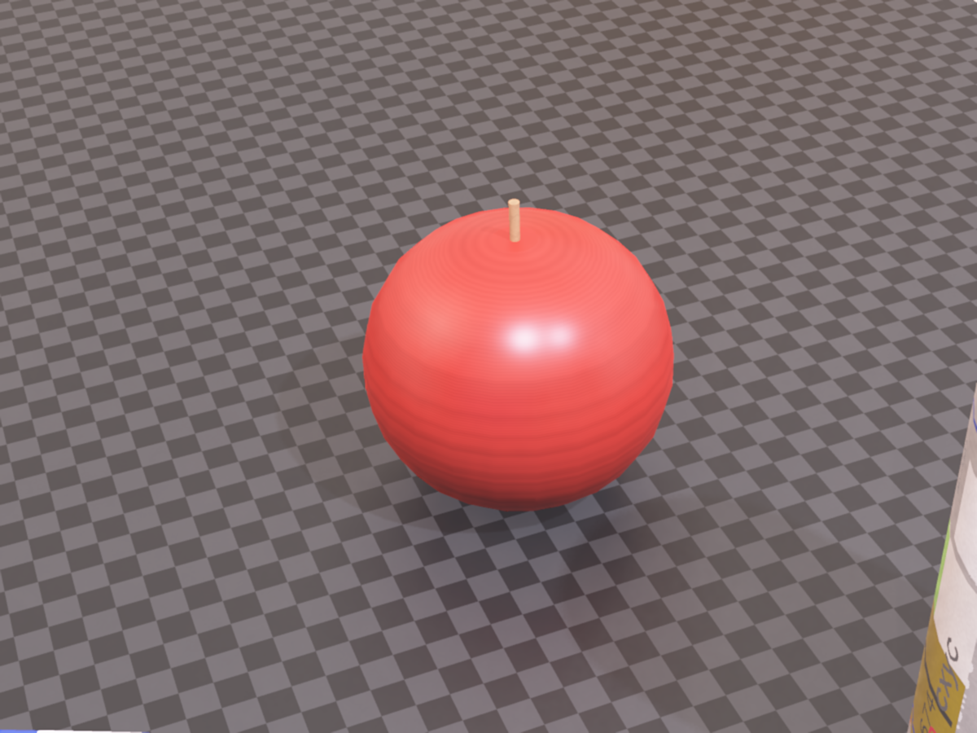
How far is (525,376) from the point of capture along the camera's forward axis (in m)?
0.35

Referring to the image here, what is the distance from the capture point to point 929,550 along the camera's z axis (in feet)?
1.26

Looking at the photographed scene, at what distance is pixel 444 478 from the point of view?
37.5cm

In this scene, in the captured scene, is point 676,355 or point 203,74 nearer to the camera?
point 676,355

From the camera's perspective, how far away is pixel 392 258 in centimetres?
49.5

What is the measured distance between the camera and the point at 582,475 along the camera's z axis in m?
0.37

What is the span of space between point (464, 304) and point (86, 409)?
135 mm

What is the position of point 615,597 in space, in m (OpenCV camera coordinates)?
(0.030, 0.055, 0.376)

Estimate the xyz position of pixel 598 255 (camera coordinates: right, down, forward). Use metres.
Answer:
(0.026, -0.026, 0.372)

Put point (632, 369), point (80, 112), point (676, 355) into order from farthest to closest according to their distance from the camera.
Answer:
point (80, 112) > point (676, 355) > point (632, 369)

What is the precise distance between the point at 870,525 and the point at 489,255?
4.64 inches

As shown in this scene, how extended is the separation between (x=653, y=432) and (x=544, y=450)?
0.120 feet

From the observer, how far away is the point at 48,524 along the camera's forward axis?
1.323 ft

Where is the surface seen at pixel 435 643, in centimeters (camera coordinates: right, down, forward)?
(-1.2, 6.4, 36.7)

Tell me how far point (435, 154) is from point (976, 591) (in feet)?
1.01

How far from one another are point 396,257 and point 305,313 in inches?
1.53

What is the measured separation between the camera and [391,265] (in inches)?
19.37

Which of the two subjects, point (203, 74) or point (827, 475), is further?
point (203, 74)

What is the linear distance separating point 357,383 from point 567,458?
0.10 meters

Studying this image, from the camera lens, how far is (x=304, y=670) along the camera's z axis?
36.1 centimetres

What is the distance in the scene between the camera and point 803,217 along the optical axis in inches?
19.92

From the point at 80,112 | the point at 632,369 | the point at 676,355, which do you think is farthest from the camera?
the point at 80,112
